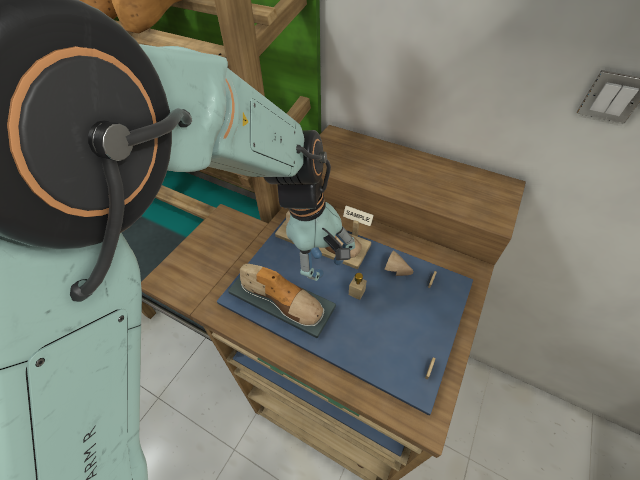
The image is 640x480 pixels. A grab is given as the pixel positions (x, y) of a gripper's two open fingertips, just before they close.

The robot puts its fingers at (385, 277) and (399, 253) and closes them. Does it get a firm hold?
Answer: Yes

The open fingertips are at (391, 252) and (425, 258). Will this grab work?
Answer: No

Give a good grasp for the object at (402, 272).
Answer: [[385, 279], [406, 256]]

